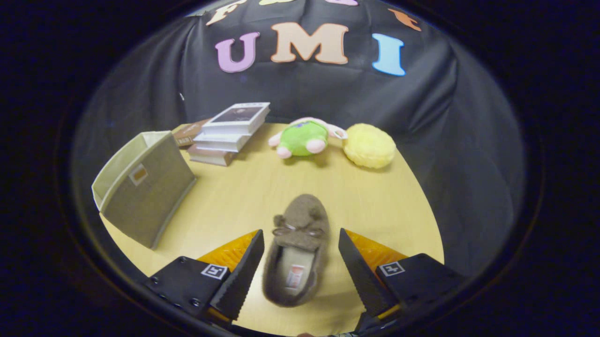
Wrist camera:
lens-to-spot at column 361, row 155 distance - 41 cm
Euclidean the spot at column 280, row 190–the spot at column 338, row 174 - 16 cm
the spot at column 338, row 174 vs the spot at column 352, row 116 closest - the spot at column 338, row 174
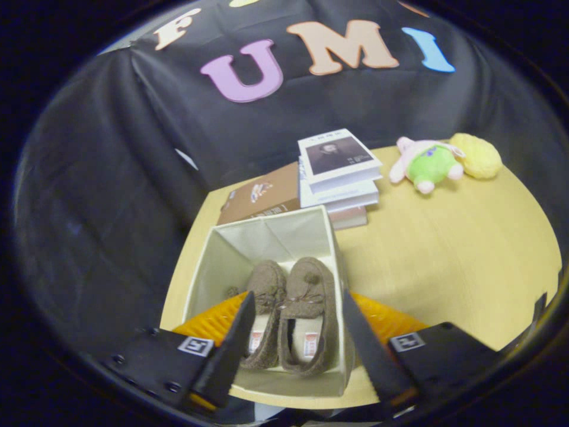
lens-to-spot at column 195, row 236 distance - 63 cm
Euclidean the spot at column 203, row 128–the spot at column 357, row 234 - 84 cm
